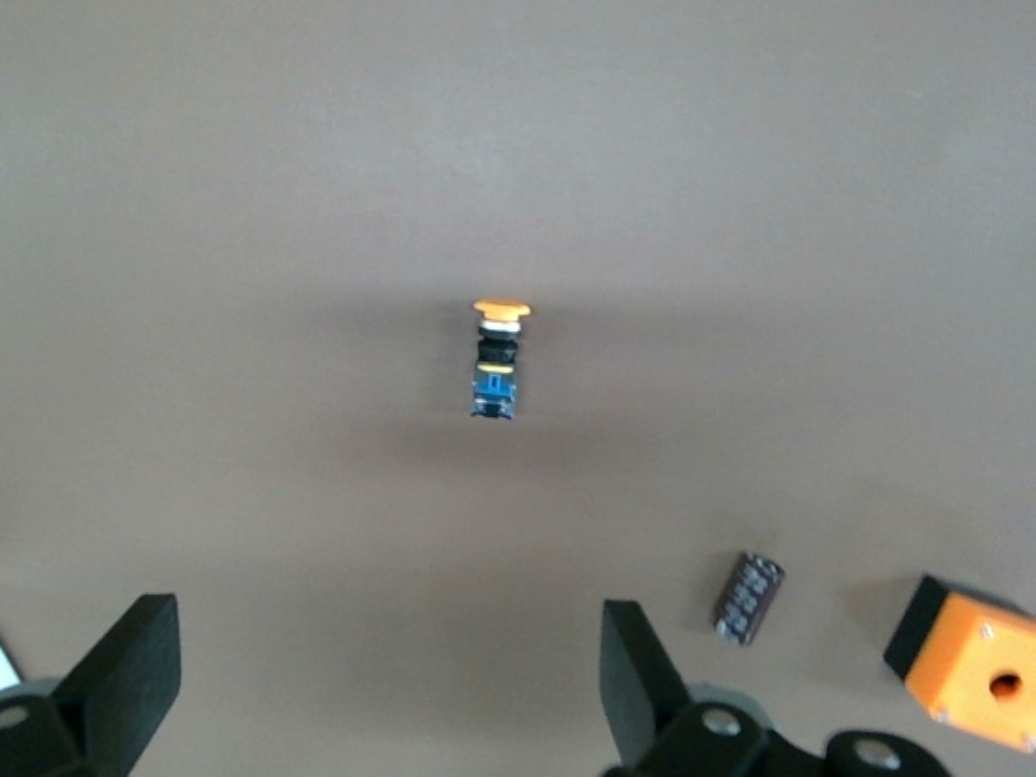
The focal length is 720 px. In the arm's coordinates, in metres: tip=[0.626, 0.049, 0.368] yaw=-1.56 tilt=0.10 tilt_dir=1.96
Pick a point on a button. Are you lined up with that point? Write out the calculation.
Button: at (492, 360)
Where the gripper would land: (472, 359)
Error right in the image ≈ 0.016 m
Error up in the image ≈ 0.004 m
Image right, in the arm's axes = (cos(yaw), sin(yaw)) = (cos(-1.56), sin(-1.56)) = (0.011, -1.000)
Image up, in the arm's axes = (-sin(yaw), cos(yaw)) = (1.000, 0.011)
Move = error right × image right + error up × image up = 0.016 × (0.011, -1.000) + 0.004 × (1.000, 0.011) = (0.004, -0.016) m
Target = tip + move = (0.626, 0.049) + (0.004, -0.016) = (0.630, 0.033) m
Length of the move = √(0.004² + (-0.016)²) = 0.016 m
Lined up (within 0.02 m)? 0.016 < 0.02, so yes
